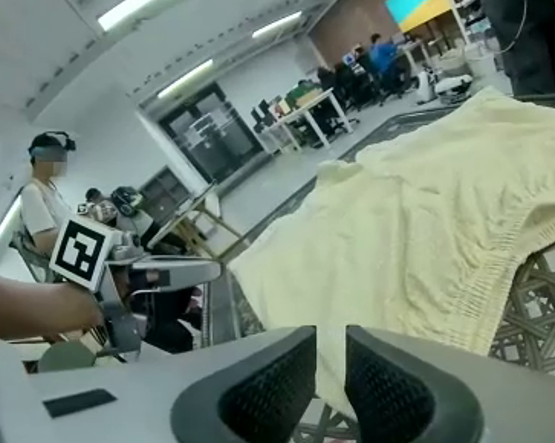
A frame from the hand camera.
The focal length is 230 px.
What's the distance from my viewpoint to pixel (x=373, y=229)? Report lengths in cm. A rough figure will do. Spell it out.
twenty-three centimetres
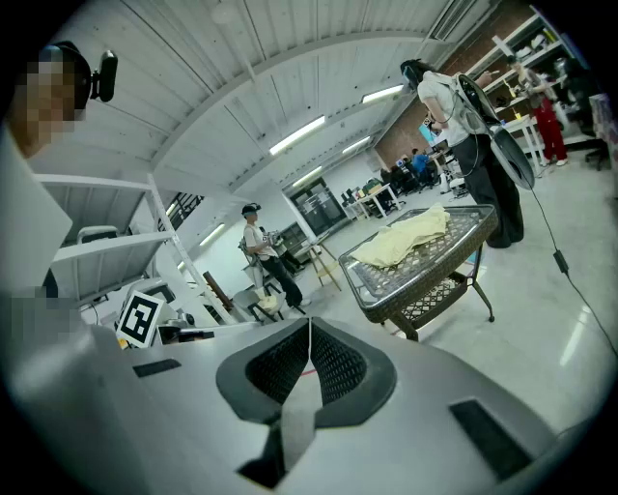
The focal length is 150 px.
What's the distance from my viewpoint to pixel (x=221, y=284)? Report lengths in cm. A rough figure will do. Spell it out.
four hundred twenty-seven centimetres
